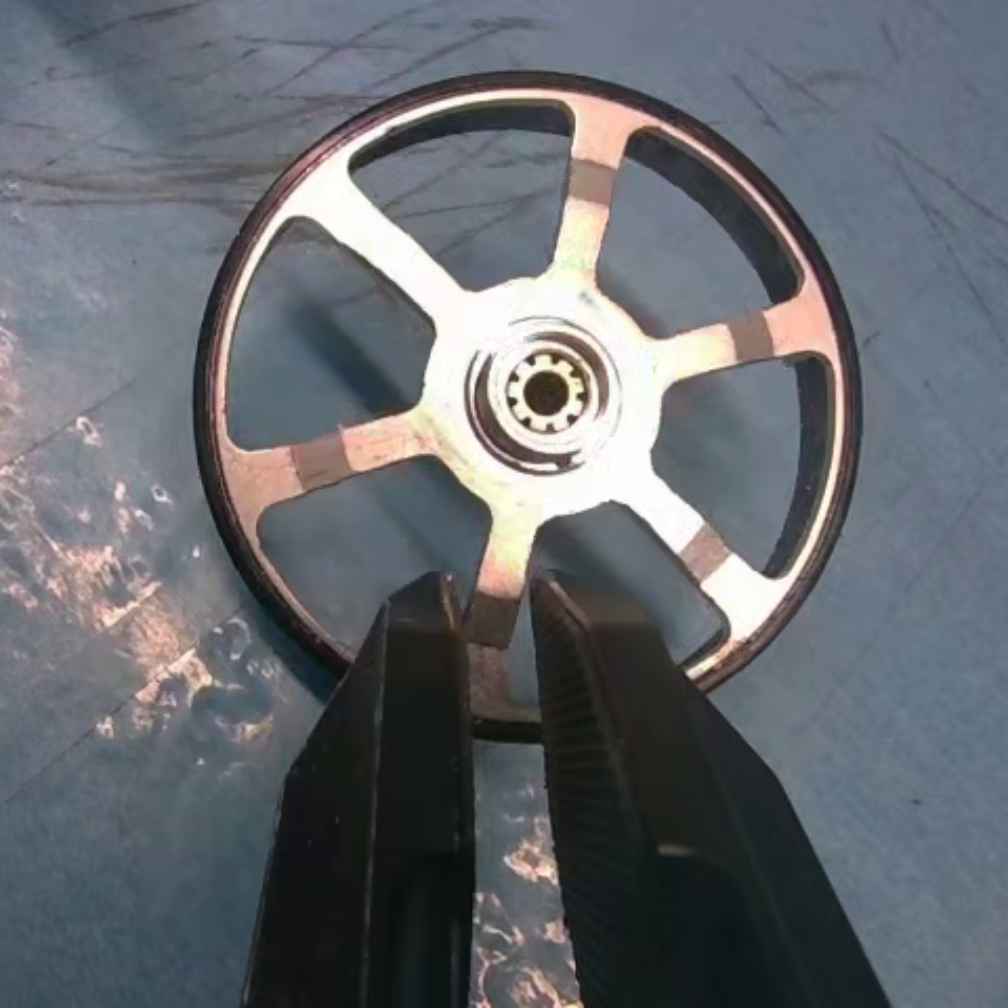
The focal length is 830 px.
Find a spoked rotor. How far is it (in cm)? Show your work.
Location: (544, 387)
Endpoints: (198, 363), (857, 390)
Size in pixels = √((857 - 198)² + (390 - 363)²) = 660 px
Actual size ≈ 8.6 cm
Distance from the camera = focal length · actual size / size in pixels = 830 · 8.6 / 660 = 10.8 cm
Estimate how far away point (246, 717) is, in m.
0.116
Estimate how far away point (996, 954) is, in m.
0.129
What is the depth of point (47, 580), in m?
0.115
